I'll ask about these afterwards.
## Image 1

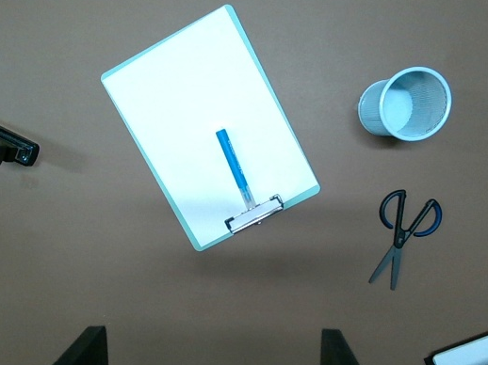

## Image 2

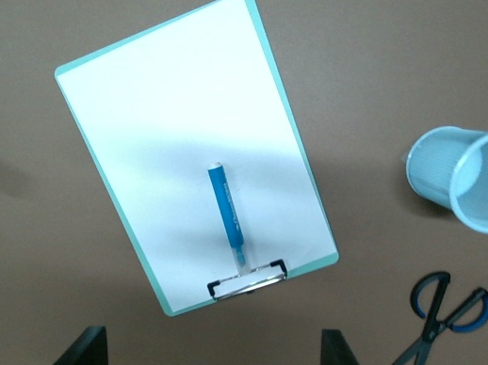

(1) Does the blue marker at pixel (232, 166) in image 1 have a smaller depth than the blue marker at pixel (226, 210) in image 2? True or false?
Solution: false
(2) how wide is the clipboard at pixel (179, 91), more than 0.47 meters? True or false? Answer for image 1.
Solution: false
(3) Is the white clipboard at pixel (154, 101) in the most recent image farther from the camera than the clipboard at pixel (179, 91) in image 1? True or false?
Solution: false
